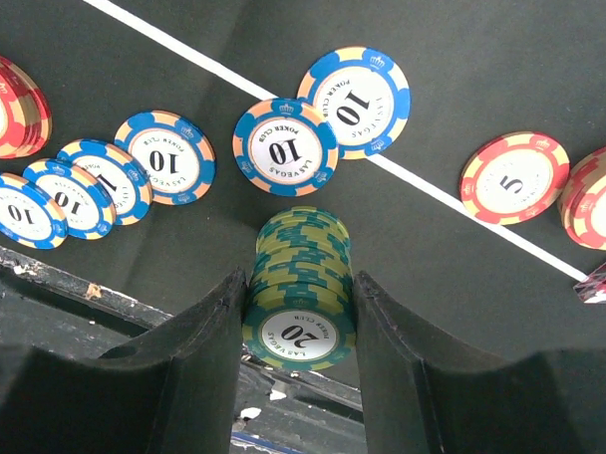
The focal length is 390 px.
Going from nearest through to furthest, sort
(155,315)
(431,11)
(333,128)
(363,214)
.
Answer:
(431,11) → (333,128) → (363,214) → (155,315)

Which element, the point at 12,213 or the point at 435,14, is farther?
the point at 12,213

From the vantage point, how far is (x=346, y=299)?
13.5 cm

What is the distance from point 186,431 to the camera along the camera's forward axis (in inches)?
2.83

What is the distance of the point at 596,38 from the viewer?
0.404 feet

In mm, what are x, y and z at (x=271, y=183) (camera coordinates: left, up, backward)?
(12, 17, -157)

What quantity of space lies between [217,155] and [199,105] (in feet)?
0.067

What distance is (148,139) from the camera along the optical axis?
0.489 feet

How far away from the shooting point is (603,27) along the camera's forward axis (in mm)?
121

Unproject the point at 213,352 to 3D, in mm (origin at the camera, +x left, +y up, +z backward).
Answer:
(21, -30, -92)

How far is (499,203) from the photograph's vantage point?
0.512 ft

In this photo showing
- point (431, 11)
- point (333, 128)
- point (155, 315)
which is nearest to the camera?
point (431, 11)

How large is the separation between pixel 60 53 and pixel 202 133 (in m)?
0.055

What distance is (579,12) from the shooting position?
119 millimetres

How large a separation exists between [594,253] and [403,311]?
0.125 m

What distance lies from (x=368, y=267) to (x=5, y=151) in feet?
0.506

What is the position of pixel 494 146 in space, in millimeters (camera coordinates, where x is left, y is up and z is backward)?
(-71, 30, -143)

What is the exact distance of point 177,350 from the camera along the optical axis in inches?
2.95

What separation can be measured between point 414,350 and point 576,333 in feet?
0.585

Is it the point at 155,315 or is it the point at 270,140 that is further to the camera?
the point at 155,315

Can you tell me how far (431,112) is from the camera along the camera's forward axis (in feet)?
0.459

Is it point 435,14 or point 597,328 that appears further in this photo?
point 597,328

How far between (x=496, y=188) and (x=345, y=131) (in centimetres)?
6.5
